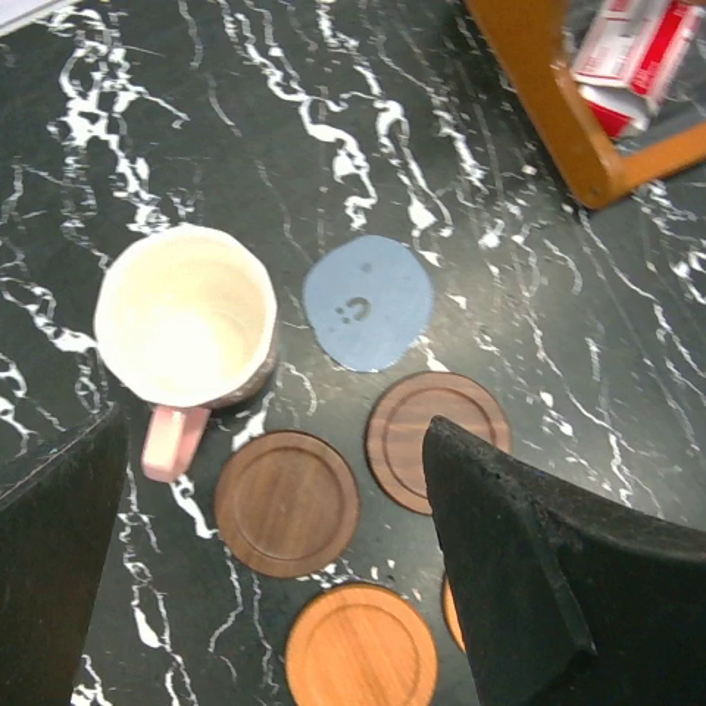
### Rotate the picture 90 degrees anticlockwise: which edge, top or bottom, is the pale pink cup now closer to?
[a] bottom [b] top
[a] bottom

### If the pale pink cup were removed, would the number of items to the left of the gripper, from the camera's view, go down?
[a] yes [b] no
[a] yes

